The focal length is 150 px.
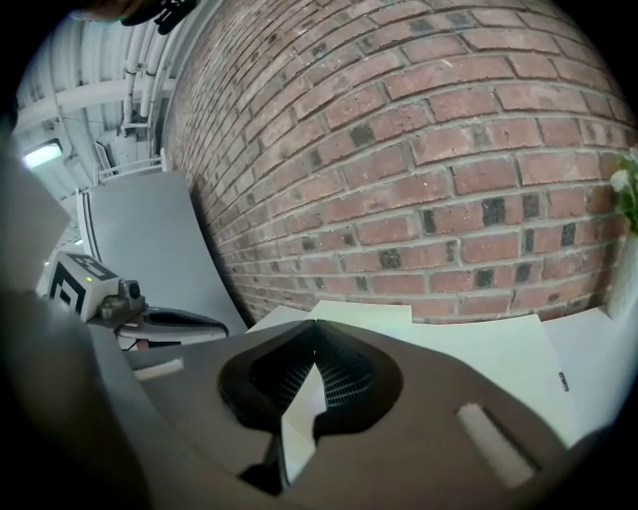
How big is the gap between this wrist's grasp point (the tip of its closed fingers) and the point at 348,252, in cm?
23.7

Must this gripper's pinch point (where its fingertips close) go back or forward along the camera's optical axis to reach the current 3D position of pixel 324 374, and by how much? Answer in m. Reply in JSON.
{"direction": "back", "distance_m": 0.018}

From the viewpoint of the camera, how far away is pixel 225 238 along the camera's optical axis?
2.148ft

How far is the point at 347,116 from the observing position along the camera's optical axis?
0.717ft

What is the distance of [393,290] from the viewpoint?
0.299m

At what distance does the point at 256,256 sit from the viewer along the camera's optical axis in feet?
1.785

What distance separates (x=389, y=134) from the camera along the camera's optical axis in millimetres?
200

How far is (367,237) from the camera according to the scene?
29.1cm

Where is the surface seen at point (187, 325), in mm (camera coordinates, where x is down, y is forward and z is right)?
(76, 114, -131)

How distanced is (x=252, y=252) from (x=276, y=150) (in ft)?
1.217

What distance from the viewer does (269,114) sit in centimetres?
29.4

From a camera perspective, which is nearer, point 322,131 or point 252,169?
point 322,131

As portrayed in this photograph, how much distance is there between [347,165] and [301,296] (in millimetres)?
398

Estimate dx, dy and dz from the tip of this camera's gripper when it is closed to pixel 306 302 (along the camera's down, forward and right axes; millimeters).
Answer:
(121, 372, -31)

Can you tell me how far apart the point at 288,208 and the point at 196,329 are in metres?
0.320

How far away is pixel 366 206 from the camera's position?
26.9 cm

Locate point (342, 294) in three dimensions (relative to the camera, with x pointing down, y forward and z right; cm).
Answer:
(11.7, 38.1, 6.4)

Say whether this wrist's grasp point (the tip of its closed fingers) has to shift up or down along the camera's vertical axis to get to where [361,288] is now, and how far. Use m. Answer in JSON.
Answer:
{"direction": "down", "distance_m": 0.039}

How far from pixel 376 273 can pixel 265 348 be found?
0.938 ft

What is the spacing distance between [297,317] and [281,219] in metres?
0.321

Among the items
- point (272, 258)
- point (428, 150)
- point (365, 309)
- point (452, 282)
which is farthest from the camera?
point (272, 258)

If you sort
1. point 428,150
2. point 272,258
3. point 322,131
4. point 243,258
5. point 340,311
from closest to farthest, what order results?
point 428,150 < point 322,131 < point 340,311 < point 272,258 < point 243,258

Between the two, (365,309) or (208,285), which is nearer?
(365,309)

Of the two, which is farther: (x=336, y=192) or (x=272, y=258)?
(x=272, y=258)

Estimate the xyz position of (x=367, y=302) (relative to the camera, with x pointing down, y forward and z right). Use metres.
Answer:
(0.129, 0.347, 0.120)

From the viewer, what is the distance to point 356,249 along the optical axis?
31.4cm

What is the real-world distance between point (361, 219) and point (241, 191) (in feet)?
1.331
